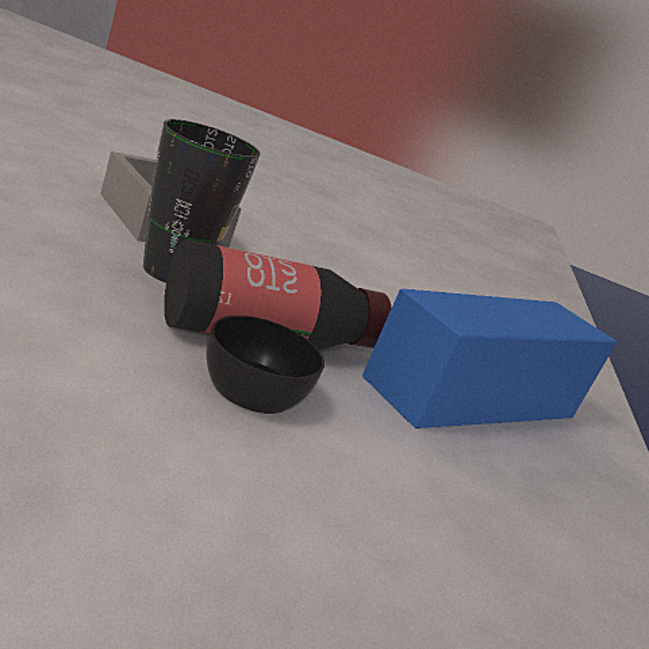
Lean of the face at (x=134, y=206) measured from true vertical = 0 deg
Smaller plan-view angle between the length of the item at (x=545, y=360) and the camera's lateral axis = 34 deg
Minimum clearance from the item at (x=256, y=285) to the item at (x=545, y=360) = 0.7 cm
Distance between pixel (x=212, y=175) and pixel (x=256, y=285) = 6.4 cm
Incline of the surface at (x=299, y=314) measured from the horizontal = 77 deg
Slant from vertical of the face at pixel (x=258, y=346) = 18 deg
